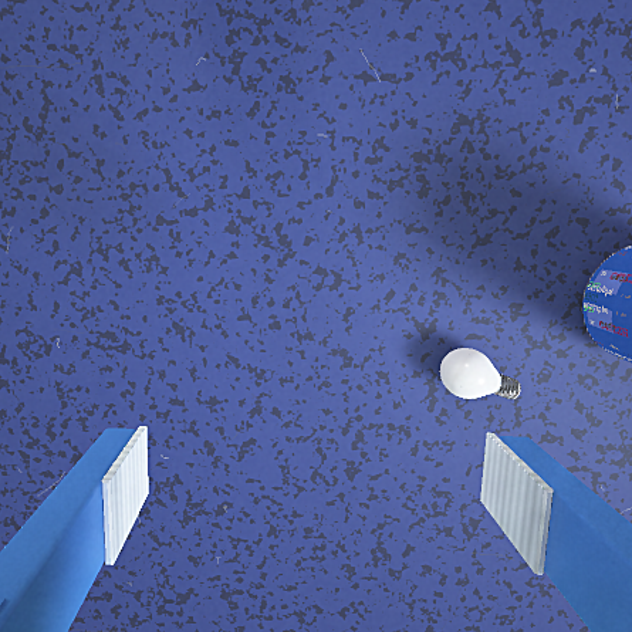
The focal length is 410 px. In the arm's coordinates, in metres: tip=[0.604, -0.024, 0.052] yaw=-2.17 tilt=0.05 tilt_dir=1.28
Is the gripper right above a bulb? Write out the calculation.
Bulb: at (475, 375)
Spot straight below the gripper: (304, 321)
Offset right in the image ≈ 0.088 m
Offset up in the image ≈ -0.020 m
Image right, in the arm's axes = (cos(yaw), sin(yaw)) = (cos(-2.17), sin(-2.17)) = (-0.564, -0.826)
Image up, in the arm's axes = (-sin(yaw), cos(yaw)) = (0.826, -0.564)
Move = offset right × image right + offset up × image up = 0.088 × (-0.564, -0.826) + (-0.020) × (0.826, -0.564) = (-0.066, -0.061) m
New position = tip + move = (0.604, -0.024) + (-0.066, -0.061) = (0.538, -0.085) m
Length of the move = √((-0.066)² + (-0.061)²) = 0.090 m
Lined up (within 0.02 m)? 0.090 ≥ 0.02, so no
